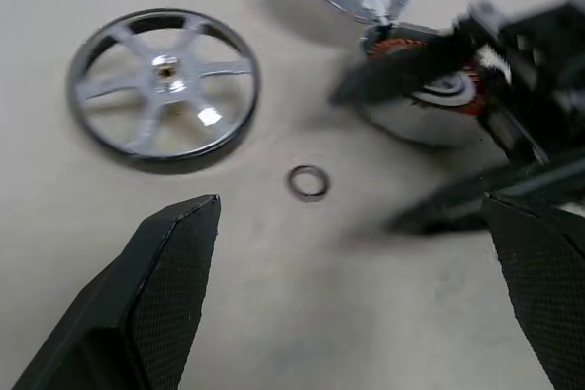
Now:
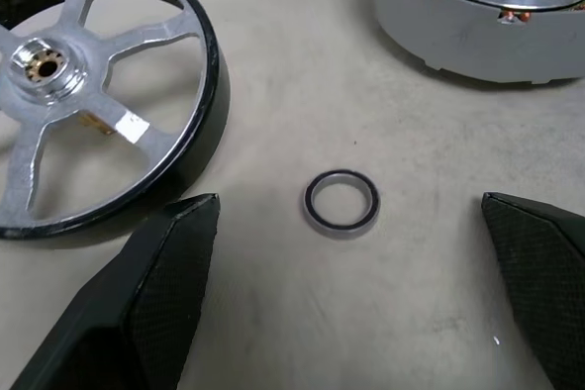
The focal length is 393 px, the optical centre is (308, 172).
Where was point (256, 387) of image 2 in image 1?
[251, 258]
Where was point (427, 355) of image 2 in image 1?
[337, 262]
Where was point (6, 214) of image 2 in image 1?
[134, 146]
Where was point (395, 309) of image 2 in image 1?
[326, 239]
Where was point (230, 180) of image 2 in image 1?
[247, 160]
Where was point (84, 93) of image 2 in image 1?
[185, 91]
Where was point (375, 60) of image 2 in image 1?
[342, 108]
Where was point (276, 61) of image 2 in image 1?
[282, 94]
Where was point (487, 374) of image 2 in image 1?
[363, 275]
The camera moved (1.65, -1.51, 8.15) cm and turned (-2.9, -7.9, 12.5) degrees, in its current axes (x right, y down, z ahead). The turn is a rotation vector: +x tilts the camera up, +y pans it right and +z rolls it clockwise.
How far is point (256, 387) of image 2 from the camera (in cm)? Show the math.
In image 1: (251, 258)
Lens distortion: small
Corrected for the turn = (251, 258) rotated by (2.9, 7.9, -12.5) degrees = (323, 241)
Shift in y = 241 − 387 = -146 px
Pixels from centre = 241 − 172 = 69 px
Depth = (focal length × move down − pixels from centre × move ahead) / shift = (393 × (-1.51) − 69 × 8.15) / (-146) = (-593.43 − 562.35) / (-146) = -1155.78 / (-146) = 7.9 cm
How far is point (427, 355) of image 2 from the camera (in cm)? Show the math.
In image 1: (337, 262)
Lens distortion: small
Corrected for the turn = (337, 262) rotated by (2.9, 7.9, -12.5) degrees = (408, 229)
Shift in y = 229 − 355 = -126 px
Pixels from centre = 229 − 172 = 57 px
Depth = (focal length × move down − pixels from centre × move ahead) / shift = (393 × (-1.51) − 57 × 8.15) / (-126) = (-593.43 − 464.55) / (-126) = -1057.98 / (-126) = 8.4 cm
